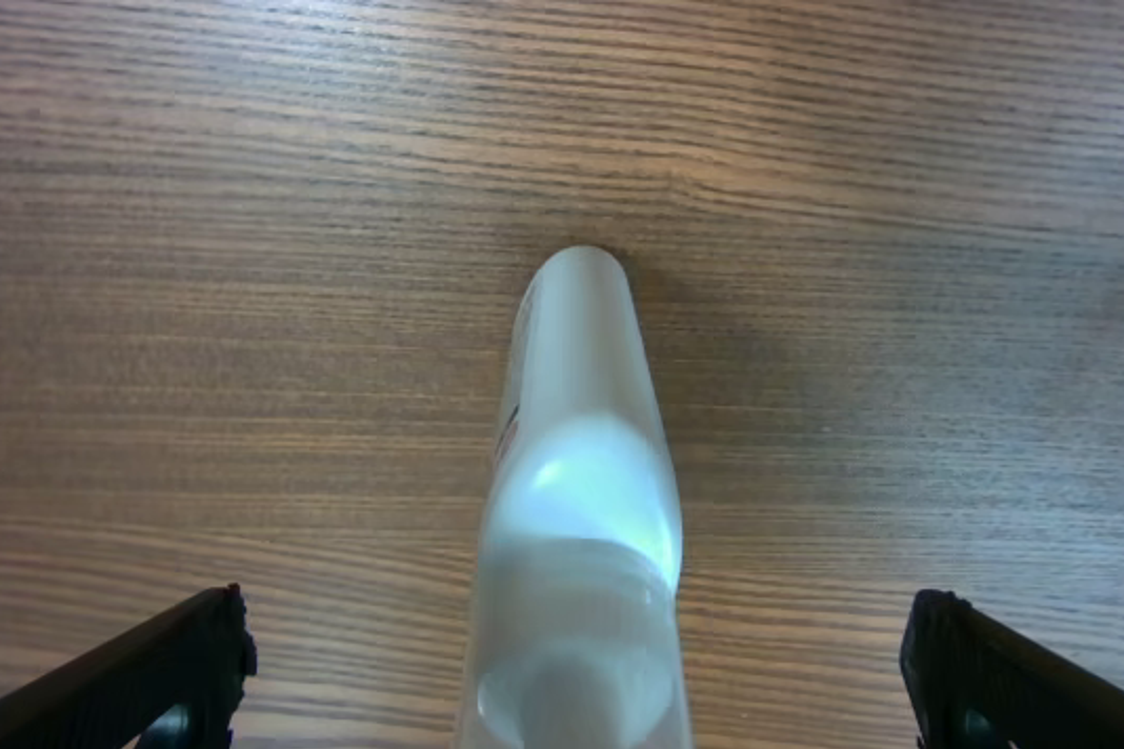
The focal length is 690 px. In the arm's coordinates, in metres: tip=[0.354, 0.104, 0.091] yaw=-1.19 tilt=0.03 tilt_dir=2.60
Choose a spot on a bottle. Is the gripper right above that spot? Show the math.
Bottle: pixel (571, 686)
Where the gripper would land: (574, 622)
Gap right in the picture ≈ 0.000 m
Gap up in the picture ≈ 0.003 m
Picture right, in the arm's axes = (cos(yaw), sin(yaw)) = (cos(-1.19), sin(-1.19)) = (0.372, -0.928)
Picture up, in the arm's axes = (-sin(yaw), cos(yaw)) = (0.928, 0.372)
Move = gap right * picture right + gap up * picture up = 0.000 * (0.372, -0.928) + 0.003 * (0.928, 0.372) = (0.003, 0.001) m
Goal = tip + move = (0.354, 0.104) + (0.003, 0.001) = (0.357, 0.105) m
Distance to move = sqrt(0.003^2 + 0.001^2) = 0.003 m
Lined up (within 0.02 m)? 0.003 < 0.02, so yes
